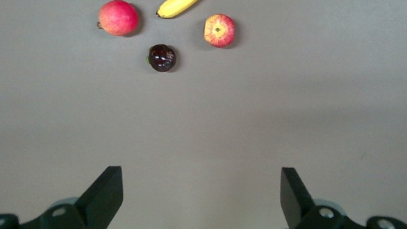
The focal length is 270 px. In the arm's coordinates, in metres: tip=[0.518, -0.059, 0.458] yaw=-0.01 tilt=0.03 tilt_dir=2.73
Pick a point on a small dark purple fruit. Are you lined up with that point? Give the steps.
Small dark purple fruit: at (162, 58)
Going straight down, the gripper lands at: (220, 91)
Offset right in the image ~ -0.120 m
Offset up in the image ~ 0.078 m
Image right, in the arm's axes = (cos(yaw), sin(yaw)) = (cos(-0.01), sin(-0.01)) = (1.000, -0.010)
Image up, in the arm's axes = (-sin(yaw), cos(yaw)) = (0.010, 1.000)
Move = offset right * image right + offset up * image up = -0.120 * (1.000, -0.010) + 0.078 * (0.010, 1.000) = (-0.119, 0.079) m
Target = tip + move = (0.518, -0.059) + (-0.119, 0.079) = (0.399, 0.020) m
Distance to move = sqrt((-0.119)**2 + 0.079**2) = 0.143 m
Lined up (within 0.02 m)? 0.143 >= 0.02, so no
